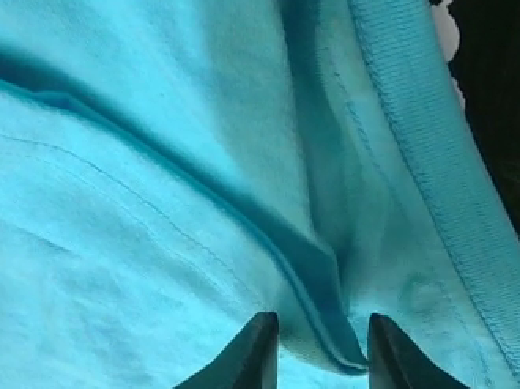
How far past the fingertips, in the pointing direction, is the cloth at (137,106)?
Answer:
2.5 cm
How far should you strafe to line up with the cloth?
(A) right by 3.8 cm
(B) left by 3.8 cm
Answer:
(B) left by 3.8 cm
